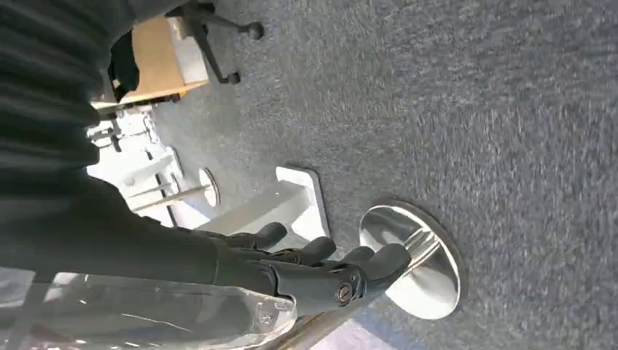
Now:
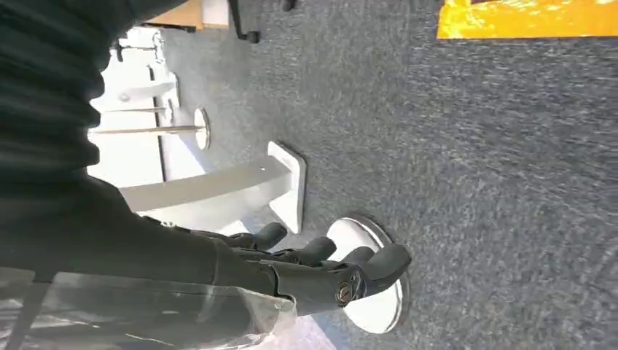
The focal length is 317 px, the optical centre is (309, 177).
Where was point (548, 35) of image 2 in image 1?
out of view
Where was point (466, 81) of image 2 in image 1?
[443, 24]
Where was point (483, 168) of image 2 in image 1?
[490, 97]
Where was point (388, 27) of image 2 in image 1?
[354, 11]
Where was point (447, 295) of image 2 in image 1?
[502, 244]
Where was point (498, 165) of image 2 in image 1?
[503, 87]
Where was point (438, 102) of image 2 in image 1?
[423, 56]
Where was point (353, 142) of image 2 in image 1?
[355, 132]
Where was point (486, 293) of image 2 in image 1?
[542, 222]
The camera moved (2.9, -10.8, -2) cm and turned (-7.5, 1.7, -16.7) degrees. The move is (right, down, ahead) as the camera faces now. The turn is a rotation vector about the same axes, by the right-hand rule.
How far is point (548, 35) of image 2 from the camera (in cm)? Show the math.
Same point in image 1: out of view, so can't triangulate
Estimated depth: about 48.1 cm
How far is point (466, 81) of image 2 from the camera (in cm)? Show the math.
Same point in image 1: (443, 24)
Lens distortion: small
With the camera's turn undone = (443, 24) rotated by (7.5, -1.7, 16.7) degrees = (487, 20)
Shift in y = 20 - 81 = -61 px
Pixels from centre = 20 - 177 = -157 px
Depth = (focal length * move down - pixels from centre * move ahead) / shift = (317 * (-10.8) - (-157) * (-2)) / (-61) = (-3423.6 - 314) / (-61) = -3737.6 / (-61) = 61.3 cm
